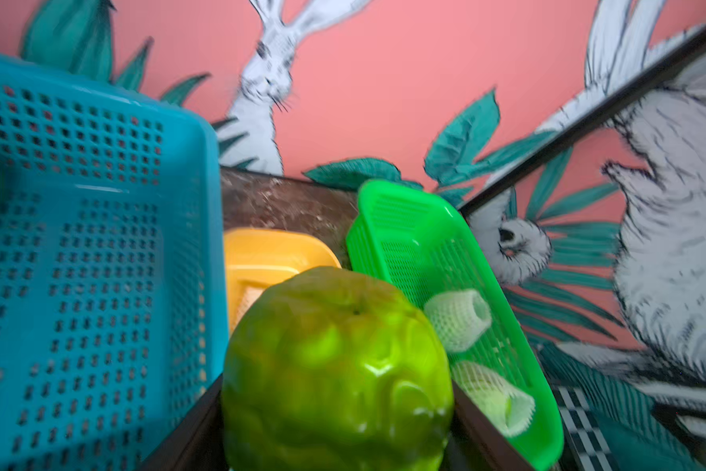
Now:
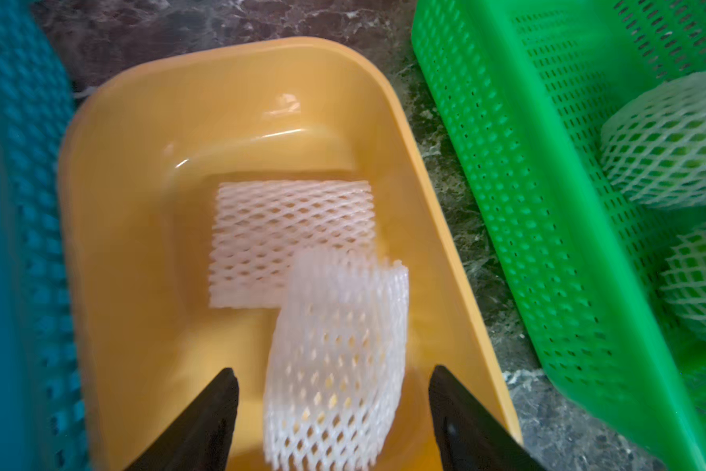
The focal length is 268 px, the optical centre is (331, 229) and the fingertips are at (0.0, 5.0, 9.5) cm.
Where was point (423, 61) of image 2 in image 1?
[350, 252]
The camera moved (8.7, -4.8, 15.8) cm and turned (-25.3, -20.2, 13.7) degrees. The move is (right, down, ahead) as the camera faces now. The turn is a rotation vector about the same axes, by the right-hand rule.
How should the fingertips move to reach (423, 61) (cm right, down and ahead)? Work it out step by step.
Same point in image 1: (350, 252)
Lens distortion: small, but non-square pixels can throw off triangulation
Depth by eye ≈ 20.5 cm
Right of the camera ≈ 7.0 cm
Down from the camera ≈ -12.0 cm
From the fingertips = (right, down, depth) - fingertips = (7.0, -12.0, 20.5) - (0.0, 5.0, 9.5) = (7.0, -17.0, 11.0) cm
If I closed now, would that point be between the fingertips? no
